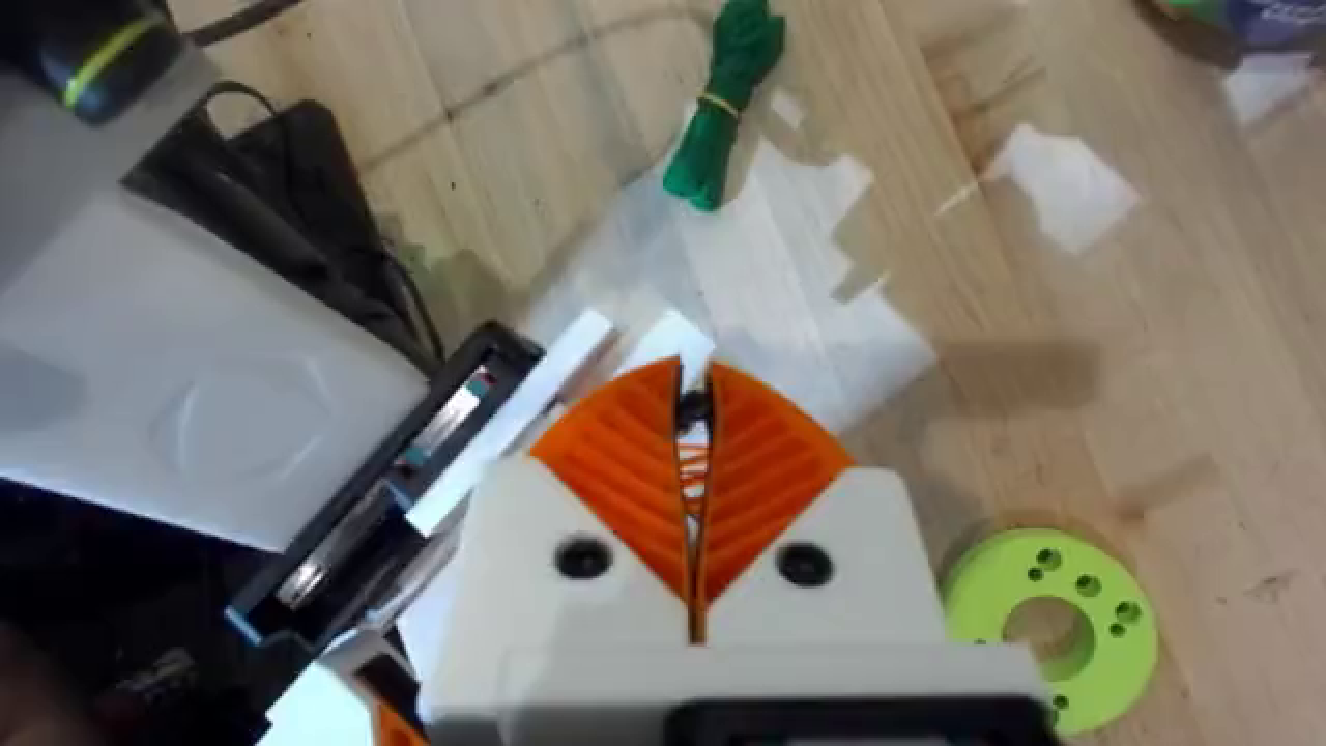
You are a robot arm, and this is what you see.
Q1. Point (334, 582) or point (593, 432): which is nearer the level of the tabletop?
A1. Point (334, 582)

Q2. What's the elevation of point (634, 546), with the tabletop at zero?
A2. 27.9 cm

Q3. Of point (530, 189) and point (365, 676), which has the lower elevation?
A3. Point (530, 189)

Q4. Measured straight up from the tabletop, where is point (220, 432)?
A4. 23.4 cm

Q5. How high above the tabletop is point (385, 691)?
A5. 18.1 cm

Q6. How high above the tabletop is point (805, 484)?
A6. 26.1 cm

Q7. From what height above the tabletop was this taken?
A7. 37.3 cm

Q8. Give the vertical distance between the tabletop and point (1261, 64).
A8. 0.0 cm

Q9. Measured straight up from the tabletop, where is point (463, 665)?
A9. 29.8 cm

